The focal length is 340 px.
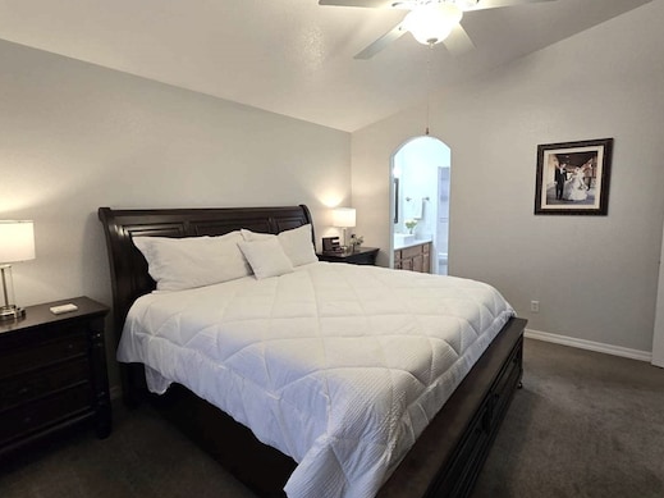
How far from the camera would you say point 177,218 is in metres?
2.84

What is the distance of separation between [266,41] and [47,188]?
1.81 metres

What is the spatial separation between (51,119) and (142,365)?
1737 mm

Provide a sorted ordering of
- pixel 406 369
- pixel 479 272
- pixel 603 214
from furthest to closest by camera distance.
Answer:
pixel 479 272 > pixel 603 214 > pixel 406 369

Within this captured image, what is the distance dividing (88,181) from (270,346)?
1948 millimetres

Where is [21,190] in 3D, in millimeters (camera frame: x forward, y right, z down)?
(2196, -1941, -375)

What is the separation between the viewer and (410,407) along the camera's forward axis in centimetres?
130

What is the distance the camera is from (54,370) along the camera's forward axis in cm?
200

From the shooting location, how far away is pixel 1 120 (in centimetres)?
210

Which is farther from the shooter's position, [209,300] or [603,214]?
[603,214]

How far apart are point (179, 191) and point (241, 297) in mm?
1309

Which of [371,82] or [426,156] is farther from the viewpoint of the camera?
[426,156]

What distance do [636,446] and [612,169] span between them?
7.34 ft

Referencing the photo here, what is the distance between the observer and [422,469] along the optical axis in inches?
46.5

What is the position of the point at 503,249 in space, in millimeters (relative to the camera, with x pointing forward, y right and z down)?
(3621, 1880, -6)

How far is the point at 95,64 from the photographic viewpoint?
2.40 metres

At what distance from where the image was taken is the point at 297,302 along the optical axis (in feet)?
6.89

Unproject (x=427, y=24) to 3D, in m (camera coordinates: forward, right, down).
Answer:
(1.76, 0.52, -1.21)

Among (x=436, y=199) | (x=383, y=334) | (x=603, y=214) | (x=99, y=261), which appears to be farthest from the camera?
(x=436, y=199)

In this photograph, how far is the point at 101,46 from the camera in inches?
88.2

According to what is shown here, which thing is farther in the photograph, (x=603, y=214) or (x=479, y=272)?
(x=479, y=272)

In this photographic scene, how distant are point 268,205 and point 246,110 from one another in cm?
98

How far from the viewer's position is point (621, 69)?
2.79m
